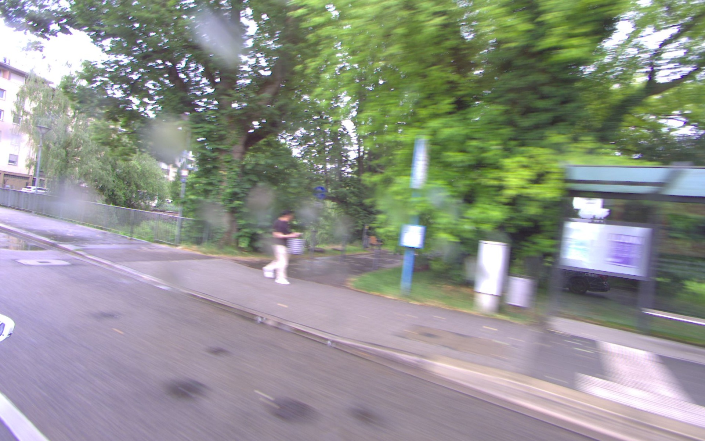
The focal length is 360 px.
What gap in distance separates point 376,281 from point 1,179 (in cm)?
6822

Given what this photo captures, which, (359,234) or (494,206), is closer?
(494,206)

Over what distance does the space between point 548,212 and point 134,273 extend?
29.2 ft

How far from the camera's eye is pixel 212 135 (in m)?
12.3

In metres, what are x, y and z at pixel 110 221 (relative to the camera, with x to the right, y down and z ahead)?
(-9.57, -0.34, 14.25)

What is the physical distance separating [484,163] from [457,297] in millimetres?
3277

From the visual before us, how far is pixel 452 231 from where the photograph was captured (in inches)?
358

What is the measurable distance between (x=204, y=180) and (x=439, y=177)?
26.7ft

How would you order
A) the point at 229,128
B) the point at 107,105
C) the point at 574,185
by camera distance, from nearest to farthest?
the point at 574,185, the point at 229,128, the point at 107,105

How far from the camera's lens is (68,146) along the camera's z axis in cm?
5076

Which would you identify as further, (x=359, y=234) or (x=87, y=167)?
(x=87, y=167)

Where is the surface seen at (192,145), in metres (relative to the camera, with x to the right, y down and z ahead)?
(-5.52, -2.80, 12.40)

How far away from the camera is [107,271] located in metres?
7.60

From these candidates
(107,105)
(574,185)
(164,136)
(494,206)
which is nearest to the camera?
(574,185)

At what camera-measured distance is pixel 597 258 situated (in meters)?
7.24

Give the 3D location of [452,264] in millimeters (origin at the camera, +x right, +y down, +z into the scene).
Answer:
(2434, 805, 8953)

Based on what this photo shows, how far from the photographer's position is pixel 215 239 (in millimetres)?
12425

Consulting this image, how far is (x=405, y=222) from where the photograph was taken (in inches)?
325

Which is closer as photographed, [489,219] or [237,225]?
[489,219]

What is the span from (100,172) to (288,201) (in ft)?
154

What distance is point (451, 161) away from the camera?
956cm

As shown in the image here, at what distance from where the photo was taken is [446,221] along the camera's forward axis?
7.40 meters

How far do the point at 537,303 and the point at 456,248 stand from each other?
213 cm
